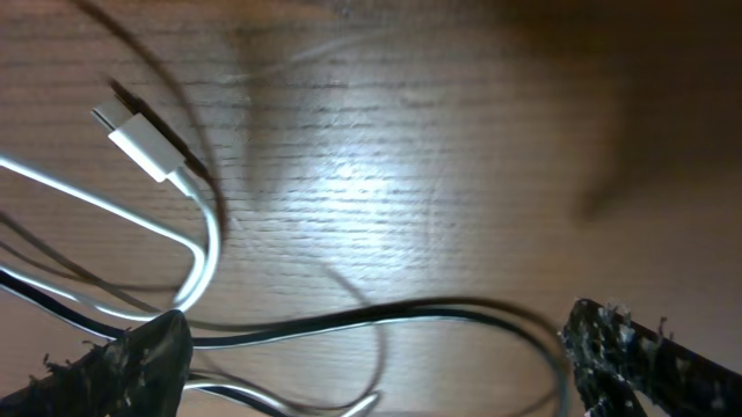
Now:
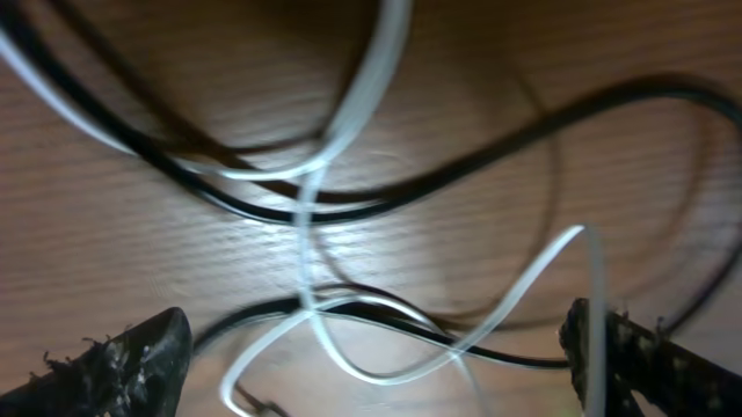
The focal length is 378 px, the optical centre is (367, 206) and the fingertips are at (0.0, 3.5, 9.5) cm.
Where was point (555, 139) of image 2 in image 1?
[381, 324]
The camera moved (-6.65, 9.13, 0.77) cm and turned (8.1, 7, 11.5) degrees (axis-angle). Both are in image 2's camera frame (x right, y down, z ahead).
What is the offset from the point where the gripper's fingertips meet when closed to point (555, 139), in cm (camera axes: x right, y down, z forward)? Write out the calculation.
Same point in image 1: (381, 324)
Lens distortion: small
Without the rotation = (381, 324) rotated by (-8.1, -7, -11.5) degrees = (365, 384)
Disparity in y = 384 - 139 = 245 px
Pixels from centre = 384 - 206 = 178 px
Depth = (focal length * move down - pixels from centre * move ahead) / disparity = (378 * 9.13 - 178 * 0.77) / 245 = (3451.14 - 137.06) / 245 = 3314.08 / 245 = 13.5 cm
Right of the camera = (x - centre x) * depth / focal length = (555 - 367) * 13.5 / 378 = 6.7 cm
Down from the camera = (y - centre y) * depth / focal length = (139 - 206) * 13.5 / 378 = -2.4 cm
From the fingertips = (right, down, depth) - fingertips = (6.7, -2.4, 13.5) - (0.0, 3.5, 9.5) = (6.7, -5.9, 4.0) cm
Between the fingers? no
